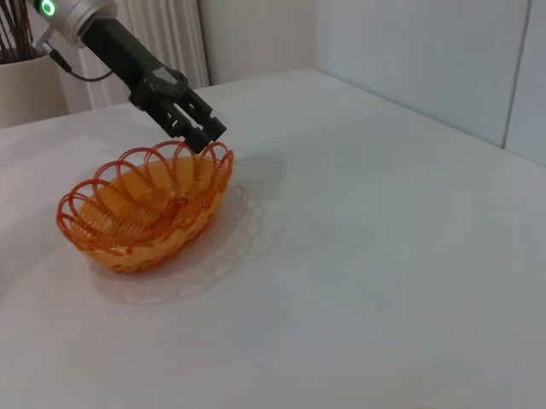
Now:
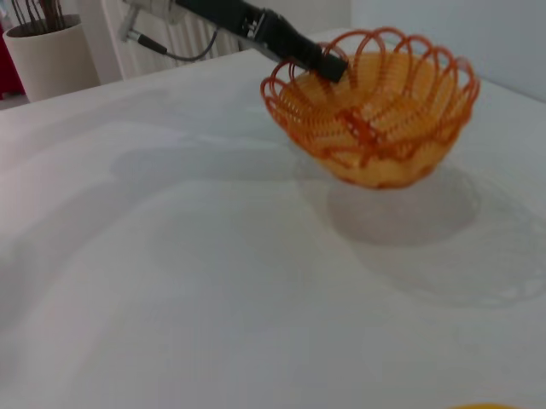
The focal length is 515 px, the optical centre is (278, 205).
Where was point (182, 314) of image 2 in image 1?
[147, 331]
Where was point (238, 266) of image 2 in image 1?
[203, 286]
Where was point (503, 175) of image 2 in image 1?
[450, 205]
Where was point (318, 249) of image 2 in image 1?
[279, 270]
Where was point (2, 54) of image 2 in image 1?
out of view
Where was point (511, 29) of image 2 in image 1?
[460, 74]
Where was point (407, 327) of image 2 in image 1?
[359, 341]
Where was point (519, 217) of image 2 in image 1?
[462, 243]
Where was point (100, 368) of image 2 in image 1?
[66, 381]
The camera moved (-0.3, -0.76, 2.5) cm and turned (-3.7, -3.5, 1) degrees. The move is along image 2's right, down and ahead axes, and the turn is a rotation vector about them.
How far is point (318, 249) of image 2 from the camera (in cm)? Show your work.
Same point in image 1: (279, 270)
Lens distortion: small
Corrected for the turn = (279, 270) rotated by (3.7, 3.5, -1) degrees = (311, 236)
Disparity in y = 236 − 249 = -13 px
Pixels from centre = 236 − 205 = 31 px
Depth = (focal length × move down − pixels from centre × move ahead) ÷ disparity = (515 × (-0.76) − 31 × 2.5) ÷ (-13) = (-391.4 − 77.5) ÷ (-13) = -468.9 ÷ (-13) = 36.1 cm
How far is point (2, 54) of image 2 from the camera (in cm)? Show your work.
Same point in image 1: out of view, so can't triangulate
Depth ≈ 216.2 cm
